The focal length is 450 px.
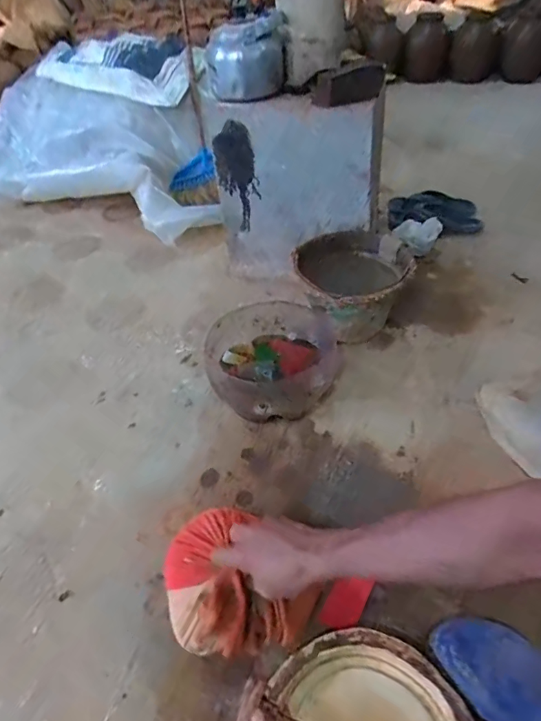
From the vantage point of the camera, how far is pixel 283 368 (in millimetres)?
958

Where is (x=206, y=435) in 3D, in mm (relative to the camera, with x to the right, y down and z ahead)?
(-117, 137, 823)

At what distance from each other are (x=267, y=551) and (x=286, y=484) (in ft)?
0.772

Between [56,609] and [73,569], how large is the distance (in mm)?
54

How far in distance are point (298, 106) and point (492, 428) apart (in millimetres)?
742

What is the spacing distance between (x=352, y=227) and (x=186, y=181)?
0.665 meters

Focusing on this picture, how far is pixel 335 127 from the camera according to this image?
2.968 ft

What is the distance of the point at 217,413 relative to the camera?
33.21 inches

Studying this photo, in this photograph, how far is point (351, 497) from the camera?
29.23 inches

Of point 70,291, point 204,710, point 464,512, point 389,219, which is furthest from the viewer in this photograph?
point 389,219

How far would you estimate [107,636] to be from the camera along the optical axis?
1.984 ft

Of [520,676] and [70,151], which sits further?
[70,151]

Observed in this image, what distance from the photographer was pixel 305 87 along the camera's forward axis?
0.953m

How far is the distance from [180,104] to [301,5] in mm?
592

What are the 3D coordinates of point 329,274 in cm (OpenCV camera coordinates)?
(14.9, -21.9, 114.6)

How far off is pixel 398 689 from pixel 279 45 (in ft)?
3.717

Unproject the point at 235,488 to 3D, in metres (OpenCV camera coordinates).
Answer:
(-0.058, 0.214, 0.752)

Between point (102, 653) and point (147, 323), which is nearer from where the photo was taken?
point (102, 653)

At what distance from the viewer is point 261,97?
940 mm

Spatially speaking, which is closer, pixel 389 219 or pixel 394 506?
pixel 394 506

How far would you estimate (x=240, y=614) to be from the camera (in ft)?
1.791

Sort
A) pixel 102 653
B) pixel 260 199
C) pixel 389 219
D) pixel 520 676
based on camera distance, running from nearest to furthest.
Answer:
1. pixel 520 676
2. pixel 102 653
3. pixel 260 199
4. pixel 389 219

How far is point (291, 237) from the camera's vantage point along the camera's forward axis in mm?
1105
